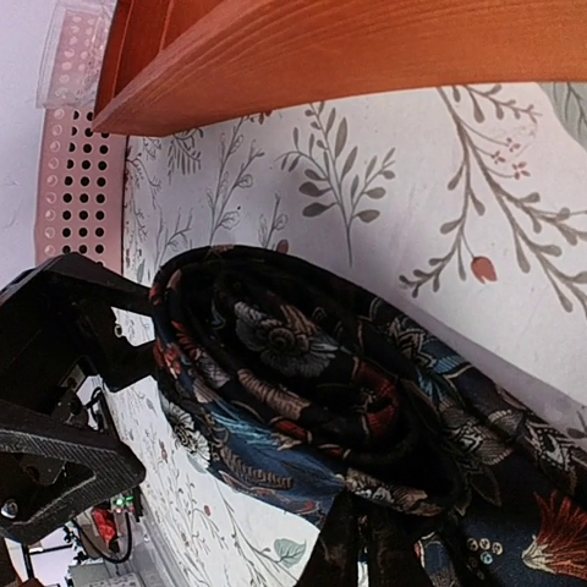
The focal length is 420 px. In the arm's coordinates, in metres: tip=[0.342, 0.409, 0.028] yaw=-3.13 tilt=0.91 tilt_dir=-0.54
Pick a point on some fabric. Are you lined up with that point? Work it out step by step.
Fabric: pixel (321, 402)
Where the gripper would land if lowered vertically: (401, 485)
Offset right in the image ≈ -0.006 m
Offset up in the image ≈ 0.027 m
Image right, in the arm's axes = (cos(yaw), sin(yaw)) = (cos(-3.13), sin(-3.13)) = (-1.000, -0.012)
Image up, in the arm's axes = (-sin(yaw), cos(yaw)) = (0.012, -1.000)
Move = offset right × image right + offset up × image up = -0.006 × (-1.000, -0.012) + 0.027 × (0.012, -1.000) = (0.006, -0.027) m
Goal = tip + move = (0.342, 0.409) + (0.006, -0.027) = (0.348, 0.382) m
Distance to move = √(0.006² + (-0.027)²) = 0.028 m
Lined up (within 0.02 m)? 0.028 ≥ 0.02, so no
